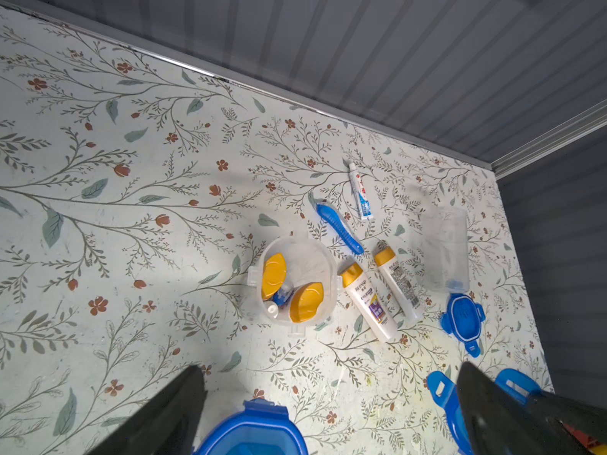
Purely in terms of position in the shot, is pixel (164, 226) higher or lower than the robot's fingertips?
higher
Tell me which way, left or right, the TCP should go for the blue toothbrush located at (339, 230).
right
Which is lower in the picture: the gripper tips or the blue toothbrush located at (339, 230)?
the gripper tips
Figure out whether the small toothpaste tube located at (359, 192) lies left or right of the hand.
right
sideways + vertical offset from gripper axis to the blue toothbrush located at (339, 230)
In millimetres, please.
21 millimetres right, 101 millimetres down
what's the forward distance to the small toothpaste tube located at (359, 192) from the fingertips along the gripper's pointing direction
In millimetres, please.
375 millimetres
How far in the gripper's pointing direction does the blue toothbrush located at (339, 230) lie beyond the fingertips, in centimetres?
31.1 centimetres
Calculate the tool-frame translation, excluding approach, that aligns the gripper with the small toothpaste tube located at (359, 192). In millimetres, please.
59 millimetres right, 63 millimetres down
